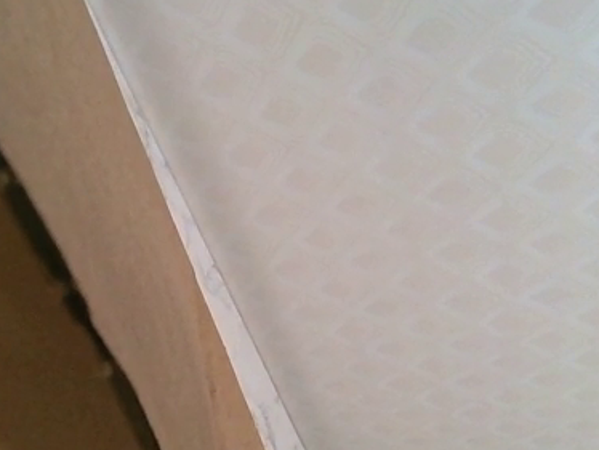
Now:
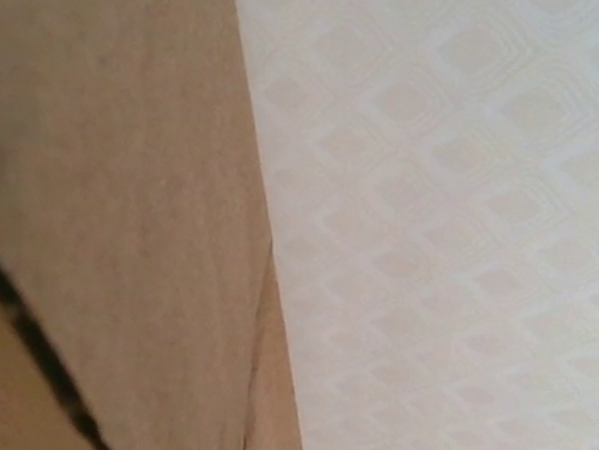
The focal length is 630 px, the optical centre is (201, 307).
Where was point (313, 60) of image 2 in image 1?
[235, 45]
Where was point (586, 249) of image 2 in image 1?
[514, 141]
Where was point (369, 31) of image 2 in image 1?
[275, 7]
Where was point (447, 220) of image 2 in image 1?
[390, 151]
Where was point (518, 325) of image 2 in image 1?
[479, 227]
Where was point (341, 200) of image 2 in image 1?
[294, 161]
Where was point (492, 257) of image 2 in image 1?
[438, 172]
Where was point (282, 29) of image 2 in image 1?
[201, 26]
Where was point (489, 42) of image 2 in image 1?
out of view
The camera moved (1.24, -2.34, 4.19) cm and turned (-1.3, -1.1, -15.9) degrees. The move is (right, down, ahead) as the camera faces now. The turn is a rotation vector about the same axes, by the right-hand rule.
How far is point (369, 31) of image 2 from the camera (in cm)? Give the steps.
In image 1: (275, 7)
Lens distortion: small
With the camera's turn undone = (275, 7) rotated by (1.3, 1.1, 15.9) degrees = (371, 22)
Shift in y = 22 − 31 = -9 px, too small to triangulate
Depth by eye ≈ 34.6 cm
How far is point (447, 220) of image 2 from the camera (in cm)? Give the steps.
In image 1: (390, 151)
Lens distortion: small
With the camera's turn undone = (390, 151) rotated by (1.3, 1.1, 15.9) degrees = (442, 195)
Shift in y = 195 − 220 = -25 px
Pixels from centre = 195 − 307 = -112 px
Depth = (focal length × move down − pixels from centre × move ahead) / shift = (630 × (-2.34) − (-112) × 4.19) / (-25) = (-1474.2 − (-469.28)) / (-25) = -1004.92 / (-25) = 40.2 cm
